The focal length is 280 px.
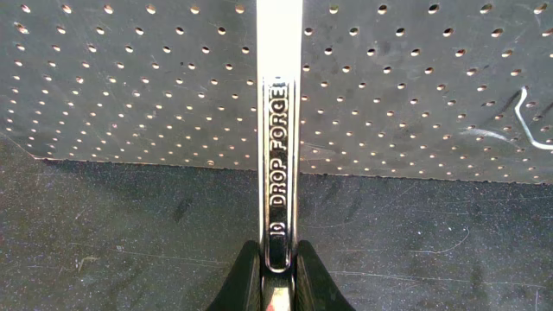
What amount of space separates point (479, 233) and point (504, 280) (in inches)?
1.55

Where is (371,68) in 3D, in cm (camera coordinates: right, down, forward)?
(6.5, -5.7, 18.2)

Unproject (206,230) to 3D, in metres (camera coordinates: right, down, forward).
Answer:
(-0.061, 0.071, 0.269)

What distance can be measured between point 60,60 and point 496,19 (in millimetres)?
277

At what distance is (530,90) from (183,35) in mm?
229

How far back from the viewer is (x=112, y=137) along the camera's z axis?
273 millimetres

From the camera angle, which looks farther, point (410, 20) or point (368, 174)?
point (368, 174)

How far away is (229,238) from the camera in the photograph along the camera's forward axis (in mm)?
263

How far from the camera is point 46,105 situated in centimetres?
24.2

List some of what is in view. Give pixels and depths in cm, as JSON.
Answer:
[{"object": "wrench", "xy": [281, 137], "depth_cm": 7.5}]

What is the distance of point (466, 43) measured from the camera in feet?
0.528

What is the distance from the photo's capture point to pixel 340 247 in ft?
0.832

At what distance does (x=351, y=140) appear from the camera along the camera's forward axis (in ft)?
0.797

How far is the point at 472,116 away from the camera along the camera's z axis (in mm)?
207

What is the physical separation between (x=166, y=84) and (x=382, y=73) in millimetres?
154

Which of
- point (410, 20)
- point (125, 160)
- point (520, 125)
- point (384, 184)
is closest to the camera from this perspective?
point (410, 20)

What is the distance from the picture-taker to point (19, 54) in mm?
199

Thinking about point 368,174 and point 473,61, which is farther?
point 368,174
